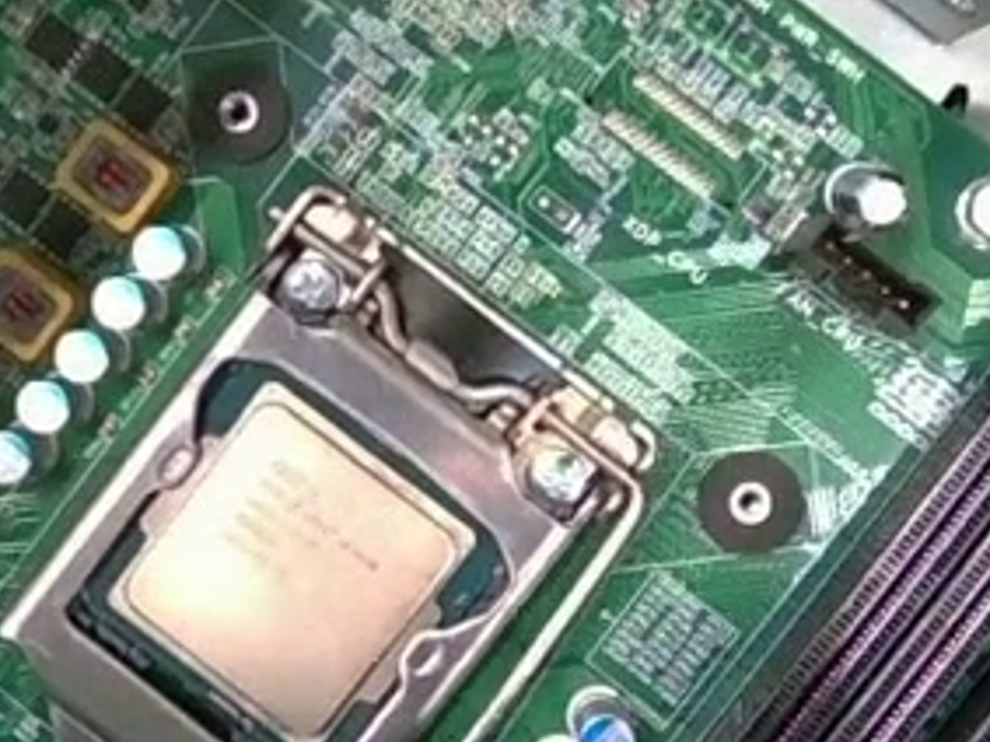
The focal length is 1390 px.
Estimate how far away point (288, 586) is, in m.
0.159
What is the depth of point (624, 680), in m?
0.163
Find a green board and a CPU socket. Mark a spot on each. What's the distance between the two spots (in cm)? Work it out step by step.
Green board: pixel (540, 75), depth: about 16.4 cm
CPU socket: pixel (376, 470), depth: about 15.9 cm
Gap across the image: about 5.0 cm
Depth gap = 16.4 - 15.9 = 0.5 cm
Total distance = sqrt(gap across the image^2 + depth gap^2) = sqrt(5.0^2 + 0.5^2) = 5.0 cm
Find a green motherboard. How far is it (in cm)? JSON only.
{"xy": [596, 131], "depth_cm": 16.3}
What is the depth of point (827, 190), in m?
0.162
